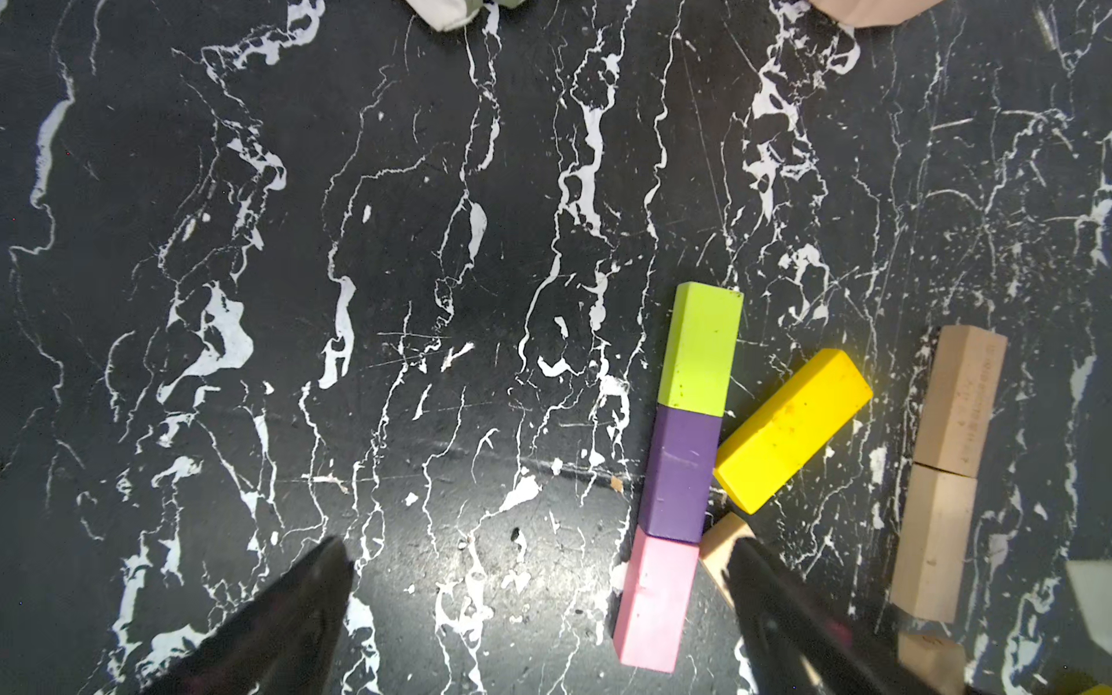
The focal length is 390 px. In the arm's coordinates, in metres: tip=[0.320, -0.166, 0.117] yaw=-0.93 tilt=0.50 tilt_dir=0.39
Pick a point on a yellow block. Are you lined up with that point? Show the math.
Yellow block: pixel (770, 447)
Where the gripper would land: (517, 447)
Gap right in the picture ≈ 0.129 m
Gap up in the picture ≈ 0.000 m
Picture right, in the arm's axes = (cos(yaw), sin(yaw)) = (cos(-0.93), sin(-0.93)) = (0.598, -0.802)
Picture up, in the arm's axes = (-sin(yaw), cos(yaw)) = (0.802, 0.598)
Move = gap right × picture right + gap up × picture up = 0.129 × (0.598, -0.802) + 0.000 × (0.802, 0.598) = (0.077, -0.103) m
New position = tip + move = (0.320, -0.166) + (0.077, -0.103) = (0.397, -0.269) m
Length of the move = √(0.077² + (-0.103)²) = 0.129 m
Lined up (within 0.02 m)? 0.129 ≥ 0.02, so no
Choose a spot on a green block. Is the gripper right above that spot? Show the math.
Green block: pixel (708, 307)
Where the gripper would land: (517, 447)
Gap right in the picture ≈ 0.095 m
Gap up in the picture ≈ 0.066 m
Picture right, in the arm's axes = (cos(yaw), sin(yaw)) = (cos(-0.93), sin(-0.93)) = (0.598, -0.802)
Picture up, in the arm's axes = (-sin(yaw), cos(yaw)) = (0.802, 0.598)
Move = gap right × picture right + gap up × picture up = 0.095 × (0.598, -0.802) + 0.066 × (0.802, 0.598) = (0.110, -0.037) m
New position = tip + move = (0.320, -0.166) + (0.110, -0.037) = (0.430, -0.203) m
Length of the move = √(0.110² + (-0.037)²) = 0.116 m
Lined up (within 0.02 m)? 0.116 ≥ 0.02, so no
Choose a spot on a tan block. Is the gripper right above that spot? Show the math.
Tan block: pixel (959, 399)
Where the gripper would land: (517, 447)
Gap right in the picture ≈ 0.240 m
Gap up in the picture ≈ 0.021 m
Picture right, in the arm's axes = (cos(yaw), sin(yaw)) = (cos(-0.93), sin(-0.93)) = (0.598, -0.802)
Picture up, in the arm's axes = (-sin(yaw), cos(yaw)) = (0.802, 0.598)
Move = gap right × picture right + gap up × picture up = 0.240 × (0.598, -0.802) + 0.021 × (0.802, 0.598) = (0.160, -0.180) m
New position = tip + move = (0.320, -0.166) + (0.160, -0.180) = (0.480, -0.346) m
Length of the move = √(0.160² + (-0.180)²) = 0.241 m
Lined up (within 0.02 m)? 0.241 ≥ 0.02, so no
